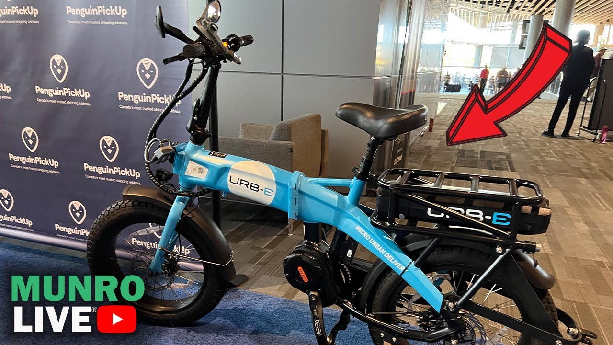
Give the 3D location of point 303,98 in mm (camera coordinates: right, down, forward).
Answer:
(-28, -676, 3926)

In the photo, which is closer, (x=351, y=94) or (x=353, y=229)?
(x=353, y=229)

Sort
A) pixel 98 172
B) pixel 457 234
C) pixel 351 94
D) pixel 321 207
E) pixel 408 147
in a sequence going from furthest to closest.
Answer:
pixel 408 147 > pixel 351 94 > pixel 98 172 > pixel 321 207 > pixel 457 234

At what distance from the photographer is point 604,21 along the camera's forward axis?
554 cm

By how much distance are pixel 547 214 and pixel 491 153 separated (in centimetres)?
511

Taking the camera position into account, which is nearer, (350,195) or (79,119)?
(350,195)

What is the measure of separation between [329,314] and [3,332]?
55.3 inches

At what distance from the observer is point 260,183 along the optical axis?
1608mm

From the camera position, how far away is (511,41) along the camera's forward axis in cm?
461

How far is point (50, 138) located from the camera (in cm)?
225

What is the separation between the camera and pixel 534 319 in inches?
53.5

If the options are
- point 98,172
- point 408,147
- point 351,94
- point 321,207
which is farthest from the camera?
point 408,147

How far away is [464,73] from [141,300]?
5497 mm

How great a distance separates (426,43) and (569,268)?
12.7 ft

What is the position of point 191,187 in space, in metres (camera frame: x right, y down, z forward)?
(-0.47, 0.06, 1.75)

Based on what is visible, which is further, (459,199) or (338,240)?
(338,240)

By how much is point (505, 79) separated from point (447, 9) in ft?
11.0

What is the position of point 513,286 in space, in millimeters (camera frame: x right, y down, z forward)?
(656, 361, 1359)

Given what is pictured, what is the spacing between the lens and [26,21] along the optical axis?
2121 millimetres

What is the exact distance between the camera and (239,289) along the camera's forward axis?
2.23m

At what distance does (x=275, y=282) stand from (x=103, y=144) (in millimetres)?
1133

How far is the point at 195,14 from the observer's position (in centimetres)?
396

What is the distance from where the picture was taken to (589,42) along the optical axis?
5.53m
